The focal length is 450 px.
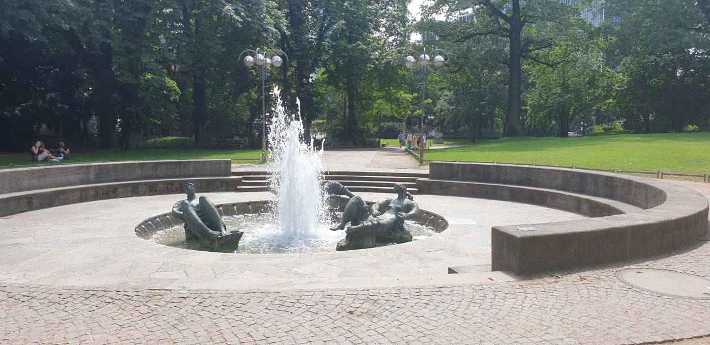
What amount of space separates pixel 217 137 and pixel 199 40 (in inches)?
387

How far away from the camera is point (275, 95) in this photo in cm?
3622

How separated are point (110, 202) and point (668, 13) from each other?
35.7 meters

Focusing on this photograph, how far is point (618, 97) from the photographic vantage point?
3725cm

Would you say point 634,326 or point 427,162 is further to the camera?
point 427,162

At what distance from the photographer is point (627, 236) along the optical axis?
557cm

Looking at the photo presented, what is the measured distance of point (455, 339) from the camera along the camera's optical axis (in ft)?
11.9

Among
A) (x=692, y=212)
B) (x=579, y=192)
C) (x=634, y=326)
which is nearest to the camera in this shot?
(x=634, y=326)

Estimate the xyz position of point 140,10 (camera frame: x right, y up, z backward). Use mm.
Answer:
(-11652, 8788, -24594)

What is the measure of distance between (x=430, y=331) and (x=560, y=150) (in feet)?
72.1

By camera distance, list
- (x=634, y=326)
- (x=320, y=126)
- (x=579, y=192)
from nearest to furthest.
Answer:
(x=634, y=326) → (x=579, y=192) → (x=320, y=126)

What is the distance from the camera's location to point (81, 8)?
22484 millimetres

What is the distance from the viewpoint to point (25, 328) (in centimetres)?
391

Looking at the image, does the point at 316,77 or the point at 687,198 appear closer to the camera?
the point at 687,198

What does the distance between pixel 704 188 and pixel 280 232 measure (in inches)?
445

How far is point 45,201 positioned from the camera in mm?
11492

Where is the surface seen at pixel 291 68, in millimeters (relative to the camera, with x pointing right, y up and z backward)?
(-5395, 8834, -38438)

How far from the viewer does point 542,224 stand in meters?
5.59

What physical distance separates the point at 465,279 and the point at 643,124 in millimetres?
40057

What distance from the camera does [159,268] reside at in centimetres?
607

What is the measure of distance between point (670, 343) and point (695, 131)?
130 ft

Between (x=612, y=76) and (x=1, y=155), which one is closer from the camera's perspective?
(x=1, y=155)

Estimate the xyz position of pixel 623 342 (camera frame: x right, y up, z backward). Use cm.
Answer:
(209, -132, -352)
